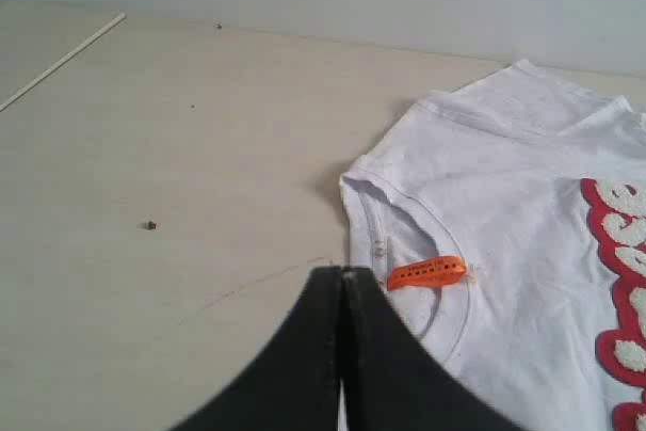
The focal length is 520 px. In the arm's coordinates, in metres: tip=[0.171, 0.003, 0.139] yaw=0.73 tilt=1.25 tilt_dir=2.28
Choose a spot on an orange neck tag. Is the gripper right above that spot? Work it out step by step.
Orange neck tag: at (426, 272)
Going straight down, the gripper lands: below the picture
Offset right in the picture ≈ 0.068 m
Offset up in the picture ≈ 0.146 m
Picture right, in the arm's axes = (cos(yaw), sin(yaw)) = (cos(0.73), sin(0.73)) = (0.745, 0.667)
Picture up, in the arm's axes = (-sin(yaw), cos(yaw)) = (-0.667, 0.745)
Move = offset right × picture right + offset up × picture up = 0.068 × (0.745, 0.667) + 0.146 × (-0.667, 0.745) = (-0.047, 0.154) m
New position = tip + move = (0.171, 0.003) + (-0.047, 0.154) = (0.124, 0.157) m
Length of the move = √((-0.047)² + 0.154²) = 0.161 m
Lined up (within 0.02 m)? 0.161 ≥ 0.02, so no
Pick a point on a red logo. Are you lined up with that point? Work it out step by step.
Red logo: at (640, 306)
Going straight down, the gripper lands: below the picture
Offset right in the picture ≈ 0.208 m
Offset up in the picture ≈ 0.136 m
Picture right, in the arm's axes = (cos(yaw), sin(yaw)) = (cos(0.73), sin(0.73)) = (0.745, 0.667)
Picture up, in the arm's axes = (-sin(yaw), cos(yaw)) = (-0.667, 0.745)
Move = offset right × picture right + offset up × picture up = 0.208 × (0.745, 0.667) + 0.136 × (-0.667, 0.745) = (0.064, 0.240) m
New position = tip + move = (0.171, 0.003) + (0.064, 0.240) = (0.235, 0.243) m
Length of the move = √(0.064² + 0.240²) = 0.248 m
Lined up (within 0.02 m)? 0.248 ≥ 0.02, so no
